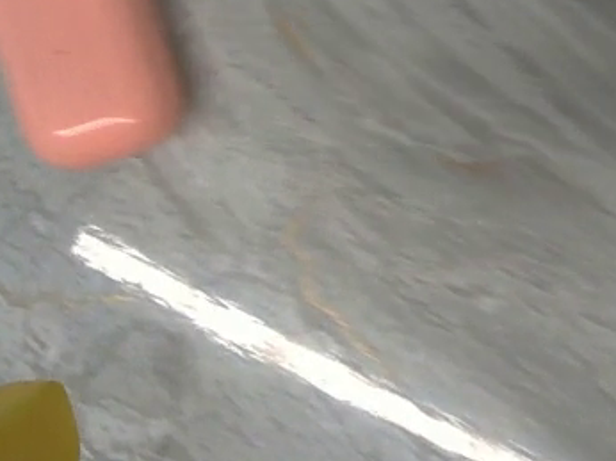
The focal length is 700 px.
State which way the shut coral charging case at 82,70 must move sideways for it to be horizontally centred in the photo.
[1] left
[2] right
[2] right
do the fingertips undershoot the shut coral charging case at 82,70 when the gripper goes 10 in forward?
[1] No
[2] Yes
[1] No
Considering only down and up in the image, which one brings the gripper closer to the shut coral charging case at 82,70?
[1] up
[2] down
[1] up
